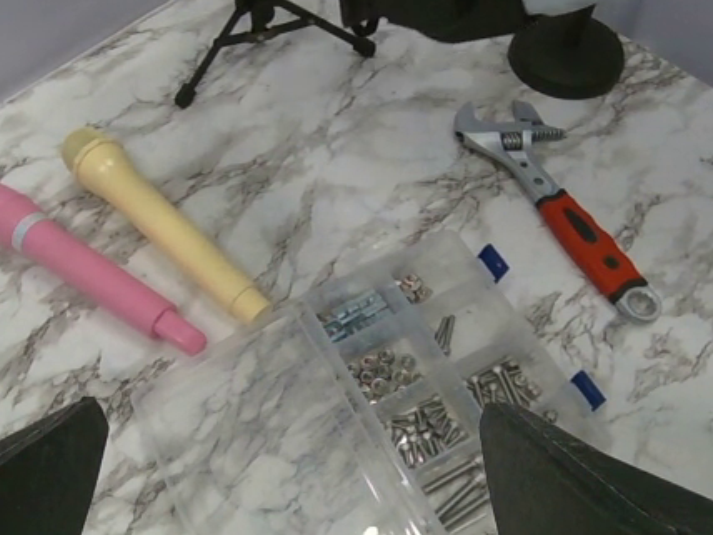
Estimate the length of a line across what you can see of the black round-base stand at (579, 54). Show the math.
Real span ≈ 11.0 cm
Edges: (514, 68), (622, 46)
Span in the image = √((622 − 514)² + (68 − 46)²) = 110 px
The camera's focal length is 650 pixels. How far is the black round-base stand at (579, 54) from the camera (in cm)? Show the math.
Depth = focal length × real span ÷ span in the image = 650 × 11.0 ÷ 110 = 65.0 cm
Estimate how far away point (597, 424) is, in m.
0.47
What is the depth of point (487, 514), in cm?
44.2
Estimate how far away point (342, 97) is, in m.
0.62
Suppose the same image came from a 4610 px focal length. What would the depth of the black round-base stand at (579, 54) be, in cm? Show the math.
Depth = focal length × real span ÷ span in the image = 4610 × 11.0 ÷ 110 = 461.0 cm
